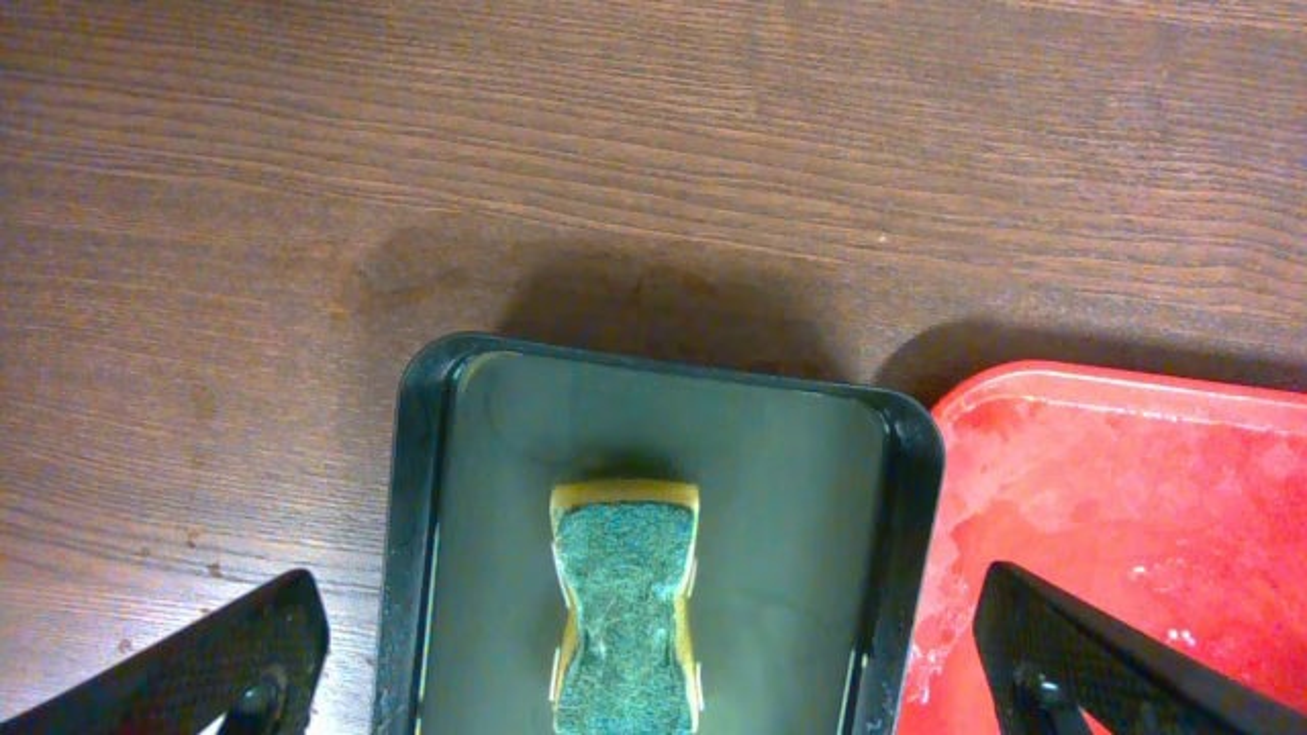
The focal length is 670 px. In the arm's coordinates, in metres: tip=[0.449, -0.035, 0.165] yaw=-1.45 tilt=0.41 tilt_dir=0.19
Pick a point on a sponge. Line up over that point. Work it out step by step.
Sponge: pixel (623, 687)
Going straight down, the gripper lands at: (666, 432)
Error right in the image ~ -0.014 m
Error up in the image ~ -0.091 m
Image right, in the arm's axes = (cos(yaw), sin(yaw)) = (cos(-1.45), sin(-1.45)) = (0.121, -0.993)
Image up, in the arm's axes = (-sin(yaw), cos(yaw)) = (0.993, 0.121)
Move = error right * image right + error up * image up = -0.014 * (0.121, -0.993) + (-0.091) * (0.993, 0.121) = (-0.092, 0.003) m
Goal = tip + move = (0.449, -0.035) + (-0.092, 0.003) = (0.357, -0.032) m
Length of the move = sqrt((-0.092)**2 + 0.003**2) = 0.092 m
Lined up before the move (within 0.02 m)? 0.092 >= 0.02, so no
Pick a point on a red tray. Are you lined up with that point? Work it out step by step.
Red tray: pixel (1128, 472)
Going straight down, the gripper lands at: (666, 432)
Error right in the image ~ 0.186 m
Error up in the image ~ -0.013 m
Image right, in the arm's axes = (cos(yaw), sin(yaw)) = (cos(-1.45), sin(-1.45)) = (0.121, -0.993)
Image up, in the arm's axes = (-sin(yaw), cos(yaw)) = (0.993, 0.121)
Move = error right * image right + error up * image up = 0.186 * (0.121, -0.993) + (-0.013) * (0.993, 0.121) = (0.010, -0.186) m
Goal = tip + move = (0.449, -0.035) + (0.010, -0.186) = (0.459, -0.221) m
Length of the move = sqrt(0.010**2 + (-0.186)**2) = 0.186 m
Lined up (within 0.02 m)? 0.186 >= 0.02, so no
